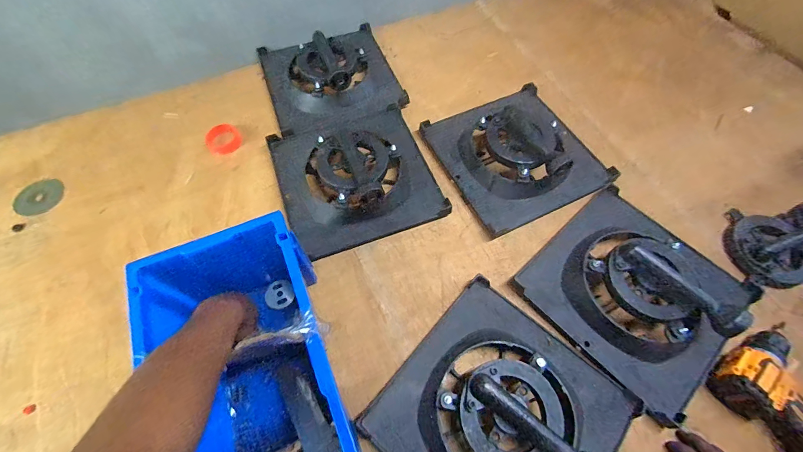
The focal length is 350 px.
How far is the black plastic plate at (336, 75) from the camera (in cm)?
80.8
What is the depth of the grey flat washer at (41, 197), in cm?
70.3
